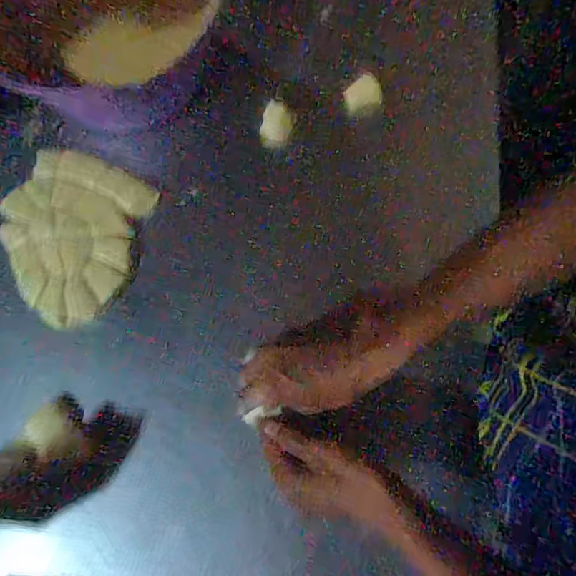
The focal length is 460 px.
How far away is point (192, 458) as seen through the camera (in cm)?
48.1

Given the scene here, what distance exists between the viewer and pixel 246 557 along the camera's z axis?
439mm

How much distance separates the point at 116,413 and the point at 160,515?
0.114 meters

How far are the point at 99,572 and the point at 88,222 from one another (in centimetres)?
36.4

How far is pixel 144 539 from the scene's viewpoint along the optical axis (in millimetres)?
446

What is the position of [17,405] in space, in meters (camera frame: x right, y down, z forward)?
(-0.288, 0.125, 0.485)

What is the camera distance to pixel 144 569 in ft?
1.417

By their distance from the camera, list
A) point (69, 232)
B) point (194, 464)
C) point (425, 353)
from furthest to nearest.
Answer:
point (69, 232) → point (194, 464) → point (425, 353)

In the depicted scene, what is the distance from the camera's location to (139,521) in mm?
456

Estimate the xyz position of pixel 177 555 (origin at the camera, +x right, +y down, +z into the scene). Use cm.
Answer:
(-10.7, 25.9, 43.8)

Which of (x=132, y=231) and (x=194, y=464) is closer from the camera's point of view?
(x=194, y=464)

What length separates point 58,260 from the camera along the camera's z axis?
0.521 m

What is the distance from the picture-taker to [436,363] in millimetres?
367

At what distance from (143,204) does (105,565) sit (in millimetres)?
379

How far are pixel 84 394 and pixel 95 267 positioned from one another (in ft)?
0.465

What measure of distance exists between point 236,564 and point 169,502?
9.0 cm

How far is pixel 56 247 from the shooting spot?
524 millimetres

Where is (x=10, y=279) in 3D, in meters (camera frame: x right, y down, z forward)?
(-0.315, -0.010, 0.521)

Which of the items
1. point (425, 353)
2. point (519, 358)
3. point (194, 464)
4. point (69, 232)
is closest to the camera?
point (519, 358)

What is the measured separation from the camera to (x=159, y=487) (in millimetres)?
468

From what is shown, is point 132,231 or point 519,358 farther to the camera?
point 132,231

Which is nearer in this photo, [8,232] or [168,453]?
[168,453]

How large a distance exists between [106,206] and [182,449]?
11.38 inches
